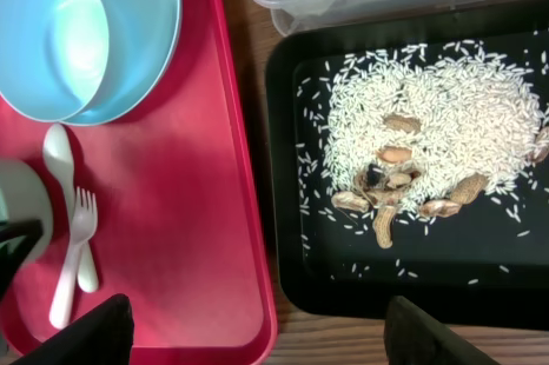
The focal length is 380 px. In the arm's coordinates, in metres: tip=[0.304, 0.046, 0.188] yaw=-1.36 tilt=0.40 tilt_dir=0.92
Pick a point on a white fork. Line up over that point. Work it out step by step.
White fork: pixel (85, 208)
Going straight down, the gripper lands at: (330, 188)
Error right in the picture ≈ -0.214 m
Error up in the picture ≈ -0.029 m
Picture right, in the arm's axes = (cos(yaw), sin(yaw)) = (cos(-1.36), sin(-1.36)) = (0.209, -0.978)
Picture up, in the arm's axes = (-sin(yaw), cos(yaw)) = (0.978, 0.209)
Move = error right × picture right + error up × picture up = -0.214 × (0.209, -0.978) + (-0.029) × (0.978, 0.209) = (-0.073, 0.203) m
Goal = tip + move = (0.304, 0.046) + (-0.073, 0.203) = (0.231, 0.249) m
Length of the move = √((-0.073)² + 0.203²) = 0.216 m
Lined up before moving (within 0.02 m)? 0.216 ≥ 0.02, so no
